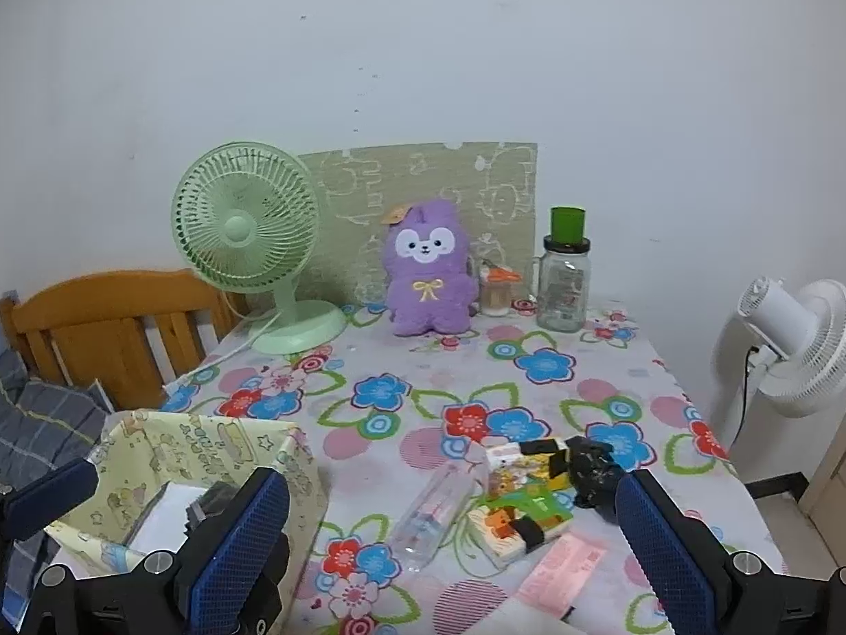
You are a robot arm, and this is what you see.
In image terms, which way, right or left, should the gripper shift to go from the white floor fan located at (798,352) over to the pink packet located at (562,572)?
Left
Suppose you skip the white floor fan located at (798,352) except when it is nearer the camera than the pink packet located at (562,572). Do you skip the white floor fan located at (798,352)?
Yes
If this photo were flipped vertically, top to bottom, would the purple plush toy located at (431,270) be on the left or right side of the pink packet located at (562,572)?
Left
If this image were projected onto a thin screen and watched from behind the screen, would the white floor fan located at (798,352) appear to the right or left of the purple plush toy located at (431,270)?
Left
